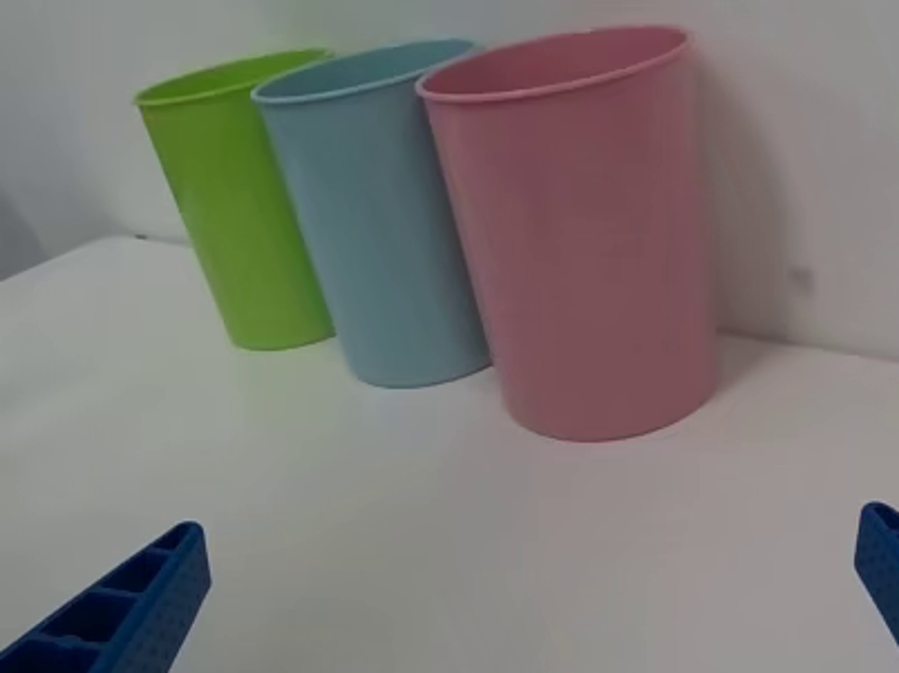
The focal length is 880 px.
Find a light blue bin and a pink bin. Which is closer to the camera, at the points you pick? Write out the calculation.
Light blue bin: pixel (390, 215), depth ≈ 58.1 cm
Pink bin: pixel (587, 240), depth ≈ 47.9 cm
Comparison: 47.9 < 58.1
Closer to the camera: pink bin
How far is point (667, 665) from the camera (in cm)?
37.9
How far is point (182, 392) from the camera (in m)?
0.70
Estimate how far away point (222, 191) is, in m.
0.68
